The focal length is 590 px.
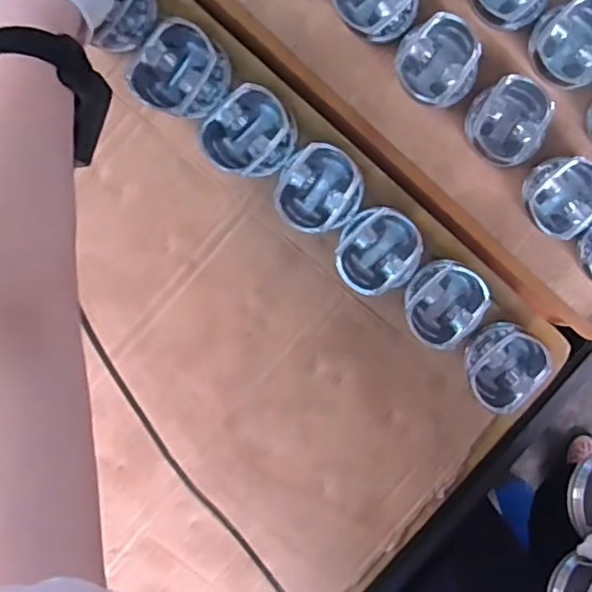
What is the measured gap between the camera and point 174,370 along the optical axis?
600mm

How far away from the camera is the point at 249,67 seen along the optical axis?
0.546m

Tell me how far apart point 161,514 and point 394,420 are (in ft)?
0.783

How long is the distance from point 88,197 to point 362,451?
0.346 m

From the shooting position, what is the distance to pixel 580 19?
480mm

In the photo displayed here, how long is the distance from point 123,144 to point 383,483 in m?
0.398

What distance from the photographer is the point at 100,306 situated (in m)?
0.606

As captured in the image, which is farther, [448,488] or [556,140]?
[448,488]

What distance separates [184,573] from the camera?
62.6 cm

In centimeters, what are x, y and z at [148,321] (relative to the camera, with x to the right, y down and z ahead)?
(-12.4, 2.0, 59.4)

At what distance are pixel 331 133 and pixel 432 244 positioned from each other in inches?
5.52

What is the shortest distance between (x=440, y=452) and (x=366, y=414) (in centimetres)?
8.2

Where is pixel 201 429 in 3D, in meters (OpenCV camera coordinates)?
(-0.078, 0.124, 0.607)

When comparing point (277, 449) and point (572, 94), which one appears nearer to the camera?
point (572, 94)

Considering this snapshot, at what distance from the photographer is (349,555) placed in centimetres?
59.9

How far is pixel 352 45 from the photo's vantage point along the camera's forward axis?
20.94 inches

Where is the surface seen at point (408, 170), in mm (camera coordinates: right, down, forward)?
(113, -124, 554)

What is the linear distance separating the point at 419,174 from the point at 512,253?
0.392ft

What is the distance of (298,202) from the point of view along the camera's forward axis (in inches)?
21.46

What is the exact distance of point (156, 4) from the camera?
0.538 meters
